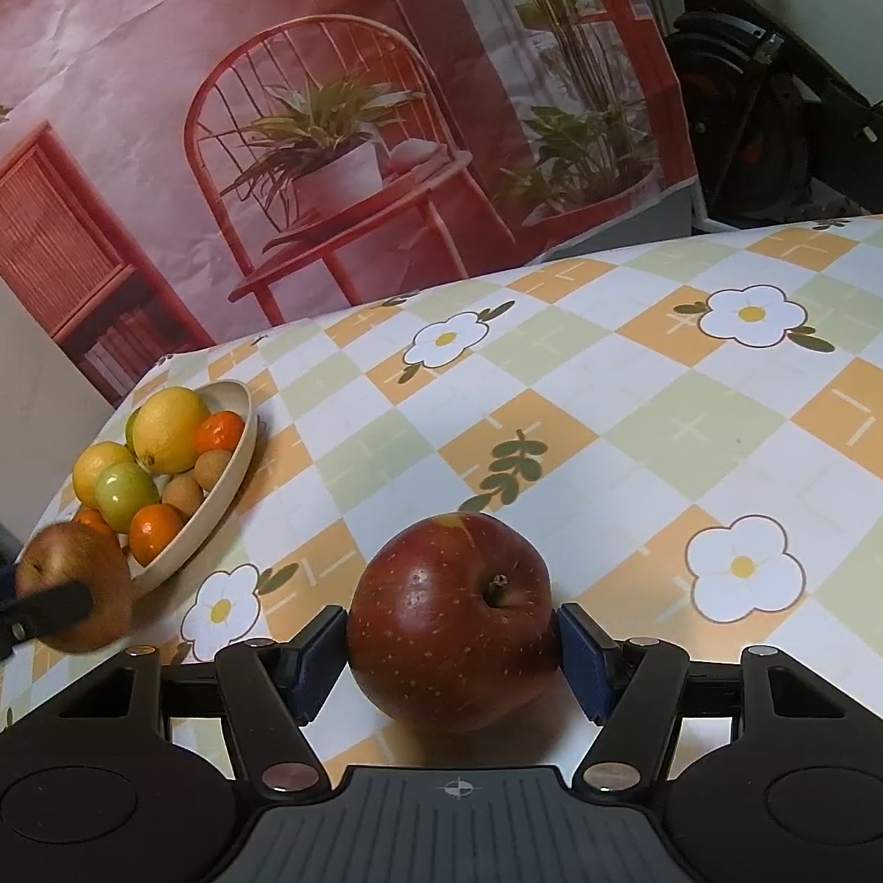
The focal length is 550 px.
Operator: From this photo, how wide is the red apple at (450, 623), in mm?
Robot: 51
Operator: Identify the one closer to the camera: the green apple at (125, 488) or the bowl at (222, 396).
Robot: green apple
